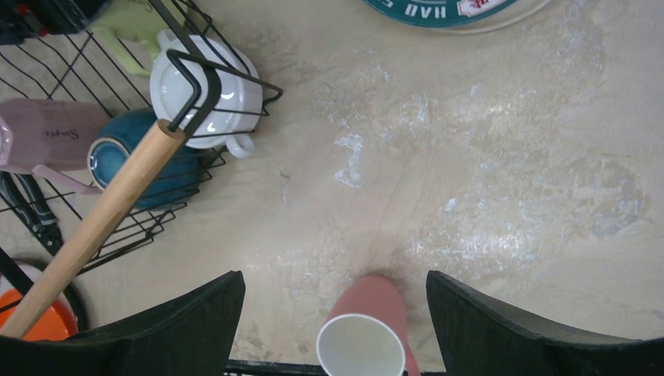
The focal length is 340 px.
depth at the point at x=628, y=138 (cm): 31
the point at x=448, y=222 distance from viewpoint (cm): 37
measured depth of the point at x=541, y=212 (cm): 34
the point at x=381, y=28 depth (from camera) (cm): 34
3D distance between the point at x=448, y=222 and the point at x=5, y=92 (cm): 63
